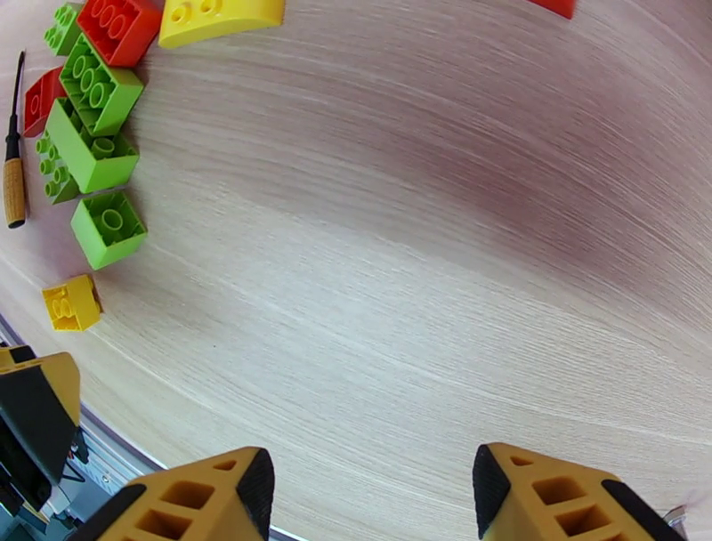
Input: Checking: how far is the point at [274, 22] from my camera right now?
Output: About 12.0 cm from the camera.
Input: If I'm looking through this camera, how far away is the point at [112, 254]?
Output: Its depth is about 15.1 cm.
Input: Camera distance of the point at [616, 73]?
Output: The depth is 10.1 cm.
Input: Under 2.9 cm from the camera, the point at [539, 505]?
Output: no
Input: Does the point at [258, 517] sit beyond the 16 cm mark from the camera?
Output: no
